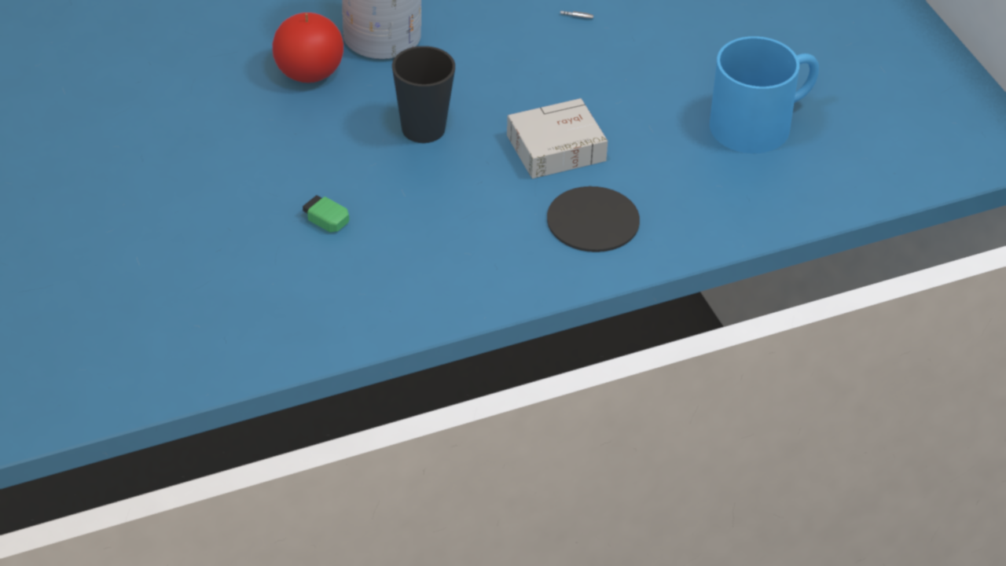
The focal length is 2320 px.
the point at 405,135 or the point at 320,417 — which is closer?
the point at 405,135

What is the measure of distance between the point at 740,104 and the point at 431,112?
31.7 cm

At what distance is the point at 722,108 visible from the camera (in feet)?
7.875

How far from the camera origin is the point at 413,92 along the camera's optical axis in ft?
7.742

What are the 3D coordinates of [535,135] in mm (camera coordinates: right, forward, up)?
(34, 2387, 151)

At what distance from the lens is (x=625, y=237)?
231.8 centimetres

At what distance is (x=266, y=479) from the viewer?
167.5cm

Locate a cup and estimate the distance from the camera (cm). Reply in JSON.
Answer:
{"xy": [424, 91], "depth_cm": 235.7}

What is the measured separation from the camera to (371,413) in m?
3.279

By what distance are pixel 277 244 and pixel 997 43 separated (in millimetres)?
808

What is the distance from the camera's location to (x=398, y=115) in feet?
8.032

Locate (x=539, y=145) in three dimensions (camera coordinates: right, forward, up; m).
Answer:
(0.037, 2.375, 0.140)

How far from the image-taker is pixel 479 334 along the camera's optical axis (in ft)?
7.296

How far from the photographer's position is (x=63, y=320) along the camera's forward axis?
222.0cm

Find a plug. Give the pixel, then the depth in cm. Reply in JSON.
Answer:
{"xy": [326, 213], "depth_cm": 231.4}

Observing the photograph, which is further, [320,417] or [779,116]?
[320,417]

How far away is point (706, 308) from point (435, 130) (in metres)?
1.121

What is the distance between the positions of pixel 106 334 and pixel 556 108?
53.3 centimetres

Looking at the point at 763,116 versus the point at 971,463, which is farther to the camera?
the point at 763,116
